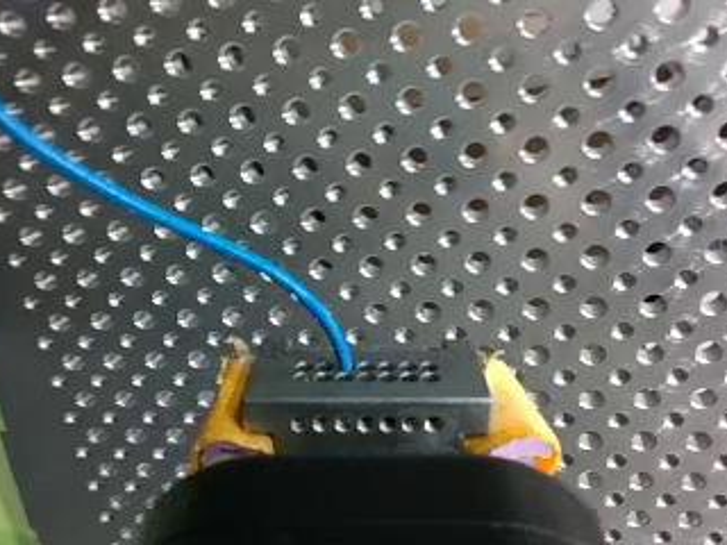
measured depth of the connector at pixel (x=371, y=414) (mm): 112
measured depth of the surface at (x=725, y=37) (mm): 210
measured depth of the surface at (x=521, y=480) (mm): 84
